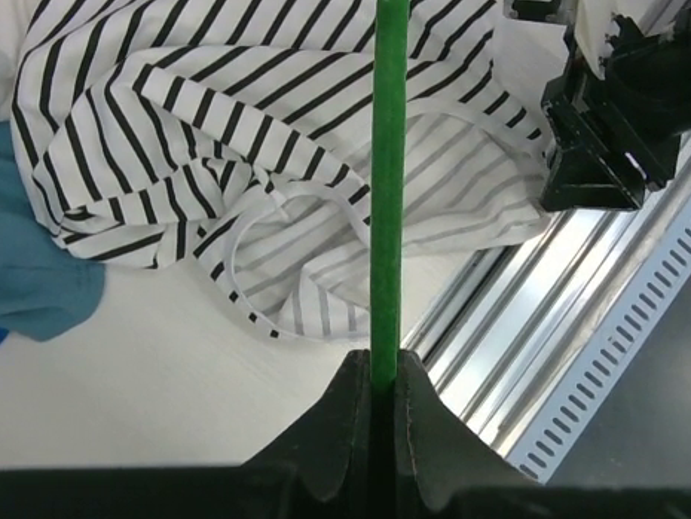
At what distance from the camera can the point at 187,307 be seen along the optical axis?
416 mm

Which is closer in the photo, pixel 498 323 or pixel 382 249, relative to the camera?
pixel 382 249

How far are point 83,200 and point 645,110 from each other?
32.6 centimetres

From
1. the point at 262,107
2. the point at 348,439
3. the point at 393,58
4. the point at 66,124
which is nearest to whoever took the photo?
the point at 348,439

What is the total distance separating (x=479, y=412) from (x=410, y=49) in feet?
0.901

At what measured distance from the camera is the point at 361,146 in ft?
1.389

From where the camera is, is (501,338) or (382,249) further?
(501,338)

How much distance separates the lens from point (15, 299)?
38.3cm

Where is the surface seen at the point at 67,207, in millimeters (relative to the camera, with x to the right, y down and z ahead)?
(-162, -30, 349)

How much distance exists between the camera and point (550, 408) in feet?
1.428

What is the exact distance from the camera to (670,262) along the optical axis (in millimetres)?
451

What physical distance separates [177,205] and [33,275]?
10.6cm

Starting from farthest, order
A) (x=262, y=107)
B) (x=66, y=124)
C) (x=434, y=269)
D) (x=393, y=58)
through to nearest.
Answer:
(x=434, y=269) > (x=262, y=107) > (x=66, y=124) > (x=393, y=58)

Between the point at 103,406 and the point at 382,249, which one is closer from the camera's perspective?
the point at 382,249

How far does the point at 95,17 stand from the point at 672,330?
0.488 m

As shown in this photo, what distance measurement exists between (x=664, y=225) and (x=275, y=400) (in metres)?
0.335

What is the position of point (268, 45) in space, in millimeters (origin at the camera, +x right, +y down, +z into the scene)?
(-52, -144, 399)

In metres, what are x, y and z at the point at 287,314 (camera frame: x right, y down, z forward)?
(-0.039, 0.038, 0.399)

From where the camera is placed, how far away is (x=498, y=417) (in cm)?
43.2

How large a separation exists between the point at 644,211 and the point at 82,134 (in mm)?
407

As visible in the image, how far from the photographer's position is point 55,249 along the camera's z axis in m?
0.398

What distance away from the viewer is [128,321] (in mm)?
412

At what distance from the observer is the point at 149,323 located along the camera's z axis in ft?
1.356
